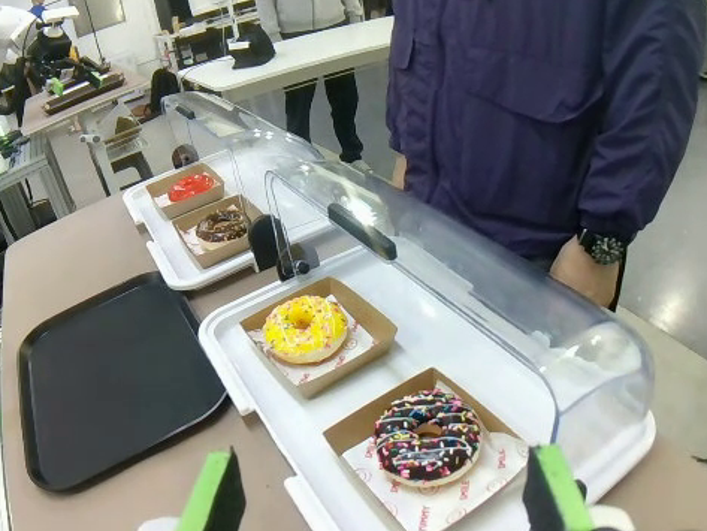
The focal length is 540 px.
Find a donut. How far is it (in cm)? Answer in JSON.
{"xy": [432, 456], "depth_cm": 42.5}
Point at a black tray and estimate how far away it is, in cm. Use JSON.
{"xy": [117, 374], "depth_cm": 62.4}
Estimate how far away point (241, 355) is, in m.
0.612
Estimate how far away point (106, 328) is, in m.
0.706
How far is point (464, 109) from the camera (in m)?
0.659
